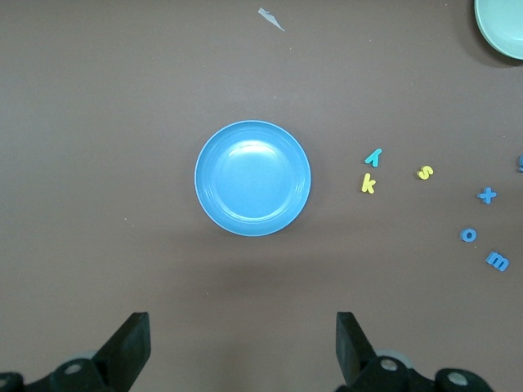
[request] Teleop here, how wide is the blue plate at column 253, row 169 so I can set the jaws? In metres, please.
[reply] 0.196
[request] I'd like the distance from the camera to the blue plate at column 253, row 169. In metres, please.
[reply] 0.554
